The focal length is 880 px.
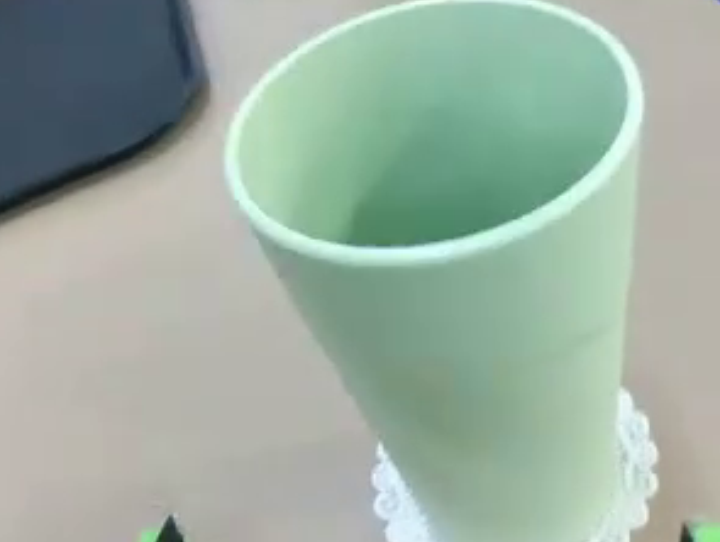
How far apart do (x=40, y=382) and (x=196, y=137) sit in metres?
0.16

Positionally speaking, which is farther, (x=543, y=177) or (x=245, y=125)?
(x=543, y=177)

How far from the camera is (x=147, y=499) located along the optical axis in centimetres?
32.4

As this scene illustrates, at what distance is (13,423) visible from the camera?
1.205 ft

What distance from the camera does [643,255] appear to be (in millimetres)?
342

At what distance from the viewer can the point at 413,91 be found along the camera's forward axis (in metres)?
0.21

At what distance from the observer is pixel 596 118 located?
18.9 cm

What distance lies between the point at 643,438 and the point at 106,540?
0.20m

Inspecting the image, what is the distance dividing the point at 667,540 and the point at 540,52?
0.533ft

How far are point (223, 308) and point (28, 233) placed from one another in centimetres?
14.6

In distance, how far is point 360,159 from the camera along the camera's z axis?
0.22 m

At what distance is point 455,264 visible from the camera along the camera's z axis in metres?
0.15

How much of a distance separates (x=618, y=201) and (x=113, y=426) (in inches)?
10.06

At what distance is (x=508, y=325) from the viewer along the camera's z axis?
16.3 cm

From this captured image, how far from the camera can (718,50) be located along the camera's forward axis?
42.1cm

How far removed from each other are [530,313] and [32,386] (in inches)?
11.24

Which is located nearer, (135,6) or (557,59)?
(557,59)

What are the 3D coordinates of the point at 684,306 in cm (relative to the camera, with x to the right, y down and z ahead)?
(12.3, 1.3, 32.0)

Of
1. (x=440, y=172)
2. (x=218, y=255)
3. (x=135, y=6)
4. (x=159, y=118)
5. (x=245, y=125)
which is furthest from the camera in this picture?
(x=135, y=6)

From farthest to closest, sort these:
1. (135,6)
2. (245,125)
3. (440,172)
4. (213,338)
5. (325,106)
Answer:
(135,6) > (213,338) > (440,172) > (325,106) > (245,125)

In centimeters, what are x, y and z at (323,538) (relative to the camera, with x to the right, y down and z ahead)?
(-1.3, 9.2, 29.5)

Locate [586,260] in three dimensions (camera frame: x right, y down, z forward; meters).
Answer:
(0.042, -0.002, 0.160)

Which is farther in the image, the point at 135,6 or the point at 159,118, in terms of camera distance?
the point at 135,6
